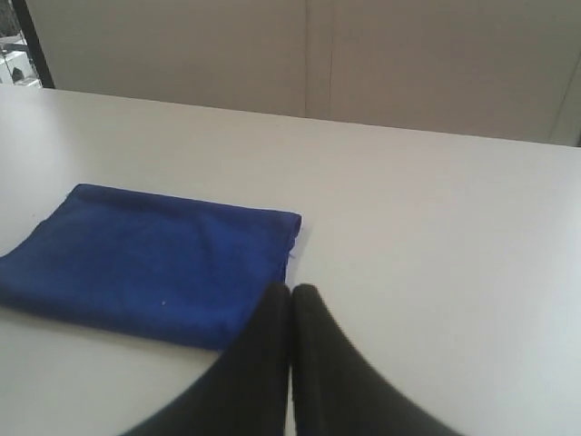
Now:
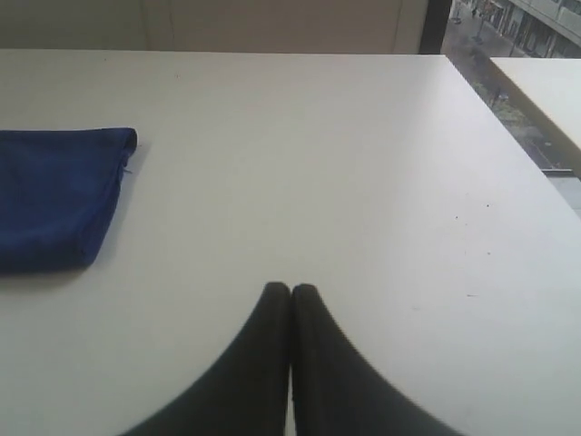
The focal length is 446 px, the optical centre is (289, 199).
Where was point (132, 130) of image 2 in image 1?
[299, 216]
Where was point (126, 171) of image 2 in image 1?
[290, 256]
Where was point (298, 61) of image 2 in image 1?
[453, 144]
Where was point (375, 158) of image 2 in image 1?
[530, 278]
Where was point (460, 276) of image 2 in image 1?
out of view
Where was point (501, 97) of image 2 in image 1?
out of view
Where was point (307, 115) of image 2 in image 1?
[459, 213]
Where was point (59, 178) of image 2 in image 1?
[240, 259]
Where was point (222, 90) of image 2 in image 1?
[377, 173]
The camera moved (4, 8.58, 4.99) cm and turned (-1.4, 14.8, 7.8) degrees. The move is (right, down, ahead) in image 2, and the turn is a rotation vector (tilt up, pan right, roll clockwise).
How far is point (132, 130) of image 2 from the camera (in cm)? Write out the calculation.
Same point in image 1: (299, 216)
Lens distortion: small
With the camera's turn undone = (299, 216) rotated by (1.4, -14.8, -7.8) degrees = (184, 212)
Disparity in y = 212 - 130 = 82 px
Pixels from centre = 212 - 199 = 13 px
Depth = (focal length * move down - pixels from centre * move ahead) / disparity = (446 * 8.58 - 13 * 4.99) / 82 = (3826.68 - 64.87) / 82 = 3761.81 / 82 = 45.9 cm
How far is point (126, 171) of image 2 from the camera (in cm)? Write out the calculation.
Same point in image 1: (290, 256)
Lens distortion: small
With the camera's turn undone = (290, 256) rotated by (1.4, -14.8, -7.8) degrees = (180, 254)
Disparity in y = 254 - 171 = 83 px
Pixels from centre = 254 - 199 = 55 px
Depth = (focal length * move down - pixels from centre * move ahead) / disparity = (446 * 8.58 - 55 * 4.99) / 83 = (3826.68 - 274.45) / 83 = 3552.23 / 83 = 42.8 cm
